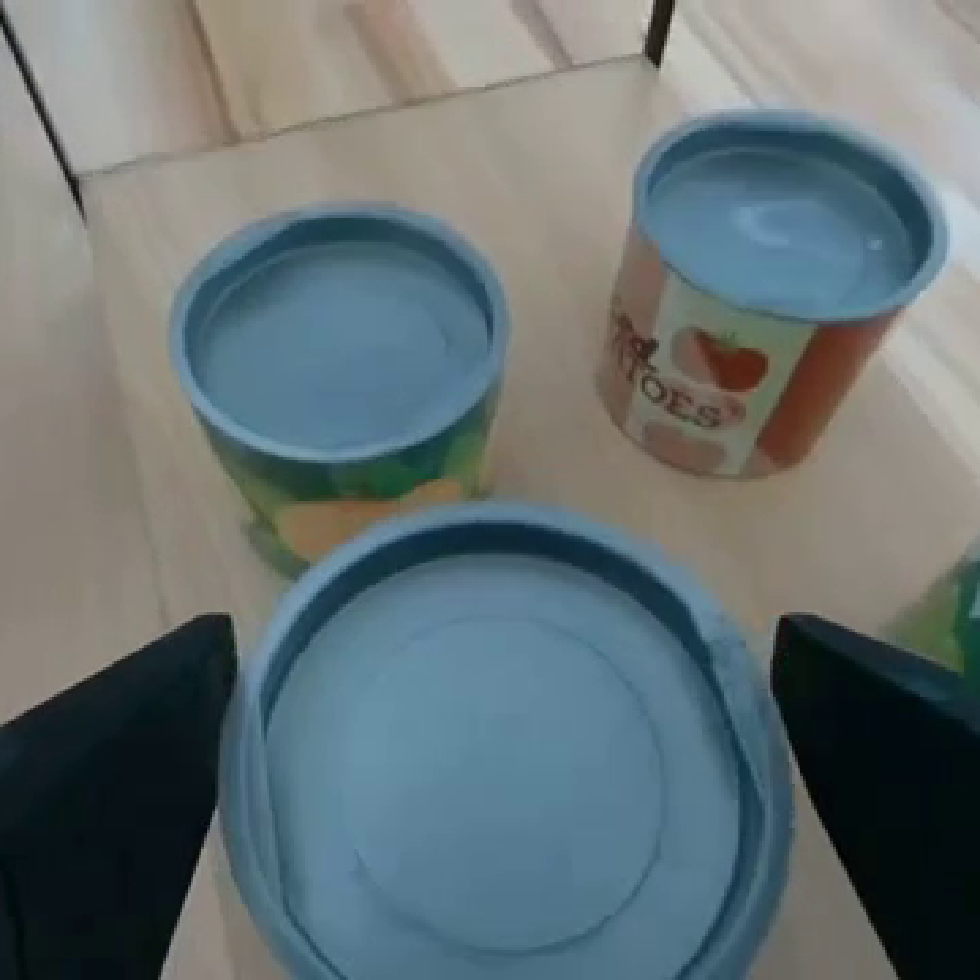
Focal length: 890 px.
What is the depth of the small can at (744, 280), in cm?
20.2
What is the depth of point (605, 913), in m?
0.092
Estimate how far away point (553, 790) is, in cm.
9.7
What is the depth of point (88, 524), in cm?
26.3
